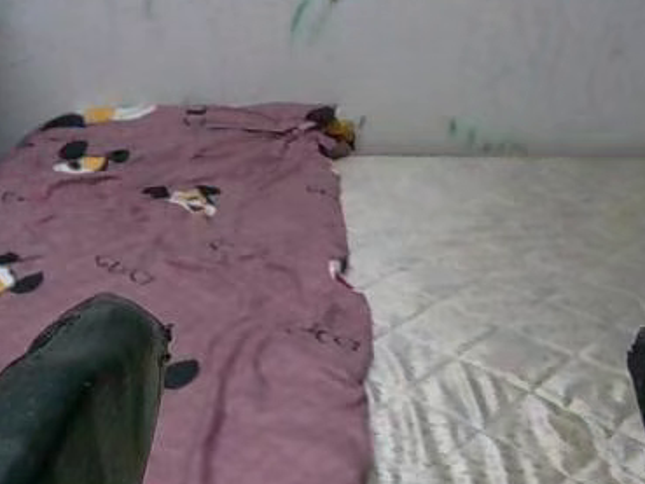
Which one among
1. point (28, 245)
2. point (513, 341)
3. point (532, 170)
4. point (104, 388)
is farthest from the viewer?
point (532, 170)

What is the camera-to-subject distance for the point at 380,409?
72.0 centimetres

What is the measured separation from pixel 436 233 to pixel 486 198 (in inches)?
7.09

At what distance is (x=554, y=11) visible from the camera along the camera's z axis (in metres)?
1.356

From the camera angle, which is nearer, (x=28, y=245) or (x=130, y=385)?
(x=130, y=385)

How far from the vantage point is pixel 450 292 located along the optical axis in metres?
0.938

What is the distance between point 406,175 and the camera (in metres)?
1.334

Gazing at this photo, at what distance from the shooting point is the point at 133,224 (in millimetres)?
1066

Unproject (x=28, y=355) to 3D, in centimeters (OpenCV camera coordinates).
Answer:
(-3.2, 1.3, 7.9)

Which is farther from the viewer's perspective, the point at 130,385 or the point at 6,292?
the point at 6,292

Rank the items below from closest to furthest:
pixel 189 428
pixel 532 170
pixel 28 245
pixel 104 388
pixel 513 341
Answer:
pixel 104 388, pixel 189 428, pixel 513 341, pixel 28 245, pixel 532 170

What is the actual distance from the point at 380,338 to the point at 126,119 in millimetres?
754

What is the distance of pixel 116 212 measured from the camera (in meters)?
1.098

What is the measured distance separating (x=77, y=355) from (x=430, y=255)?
97.4 centimetres

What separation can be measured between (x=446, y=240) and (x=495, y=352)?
0.978 feet

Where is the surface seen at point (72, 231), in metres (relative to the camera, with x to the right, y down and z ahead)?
(-0.361, -0.013, 1.050)

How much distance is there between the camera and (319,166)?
1.299 meters

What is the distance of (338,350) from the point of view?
0.790m

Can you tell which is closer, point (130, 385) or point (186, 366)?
point (130, 385)

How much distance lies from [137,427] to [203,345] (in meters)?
0.727

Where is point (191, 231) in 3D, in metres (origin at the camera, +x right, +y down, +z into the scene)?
(-0.190, -0.013, 1.047)

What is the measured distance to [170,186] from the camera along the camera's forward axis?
1179 millimetres

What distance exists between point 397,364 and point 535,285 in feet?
0.898
